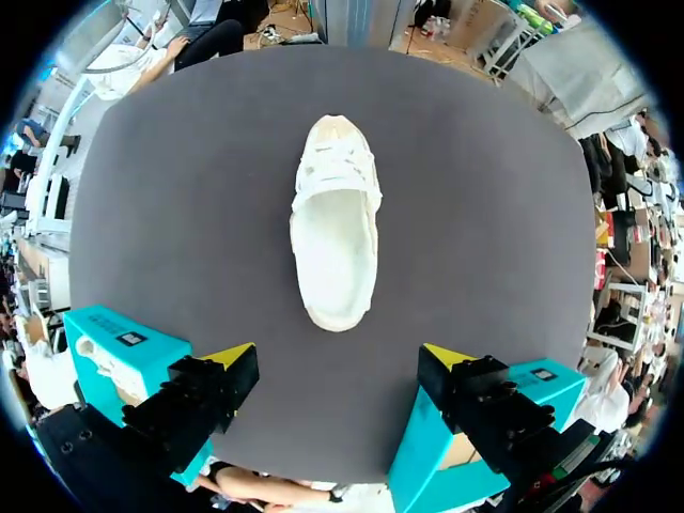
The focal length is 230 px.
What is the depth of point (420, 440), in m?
0.255
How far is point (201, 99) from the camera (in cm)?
32.0
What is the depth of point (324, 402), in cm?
32.8
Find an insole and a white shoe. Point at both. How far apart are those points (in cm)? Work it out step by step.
Insole: pixel (336, 293), depth ≈ 23.9 cm
White shoe: pixel (347, 162), depth ≈ 22.0 cm
Difference in the image plane ≈ 13.7 cm
Depth difference = 23.9 − 22.0 = 1.9 cm
Straight-line distance = √(difference in the image plane² + depth difference²) = √(13.7² + 1.9²) = 13.8 cm
